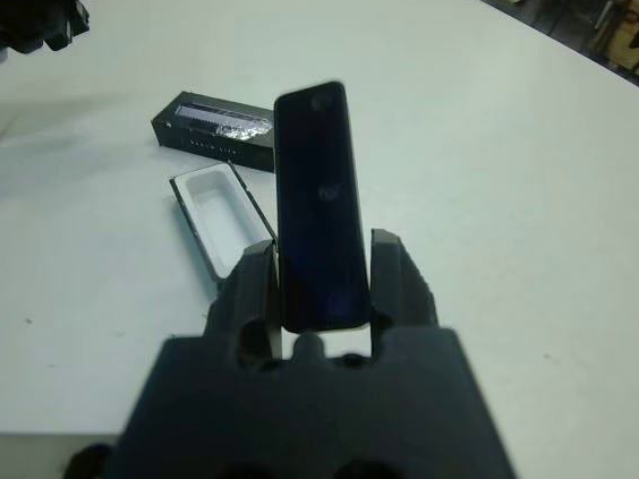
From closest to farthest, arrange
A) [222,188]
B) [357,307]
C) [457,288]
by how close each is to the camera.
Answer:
[357,307] → [457,288] → [222,188]

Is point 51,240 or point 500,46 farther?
point 500,46

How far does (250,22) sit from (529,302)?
19.64 inches

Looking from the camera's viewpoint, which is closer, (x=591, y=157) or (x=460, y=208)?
(x=460, y=208)

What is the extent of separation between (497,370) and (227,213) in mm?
212

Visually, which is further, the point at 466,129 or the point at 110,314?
the point at 466,129

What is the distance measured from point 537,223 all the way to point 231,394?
0.298m

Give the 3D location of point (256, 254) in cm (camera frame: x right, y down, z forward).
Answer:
(-1.9, 0.4, 9.9)

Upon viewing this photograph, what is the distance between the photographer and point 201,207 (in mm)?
259

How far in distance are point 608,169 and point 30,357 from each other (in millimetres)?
487

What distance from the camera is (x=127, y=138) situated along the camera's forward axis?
315 millimetres

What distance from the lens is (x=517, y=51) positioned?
0.480 metres

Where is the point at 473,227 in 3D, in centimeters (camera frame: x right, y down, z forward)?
(12.3, -1.0, 27.0)

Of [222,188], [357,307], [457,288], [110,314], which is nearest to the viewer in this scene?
[357,307]

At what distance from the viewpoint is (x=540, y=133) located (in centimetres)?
35.8

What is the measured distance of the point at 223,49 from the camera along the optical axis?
434mm

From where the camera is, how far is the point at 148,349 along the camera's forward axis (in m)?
0.194

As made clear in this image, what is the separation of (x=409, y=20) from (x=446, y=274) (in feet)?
1.496

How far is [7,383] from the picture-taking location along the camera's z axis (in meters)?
0.177

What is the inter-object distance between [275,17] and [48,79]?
30.8cm

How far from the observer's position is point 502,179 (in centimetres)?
30.8

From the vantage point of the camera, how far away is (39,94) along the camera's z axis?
35.4cm

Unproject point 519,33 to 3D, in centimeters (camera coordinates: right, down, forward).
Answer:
(30.4, -31.3, 52.2)
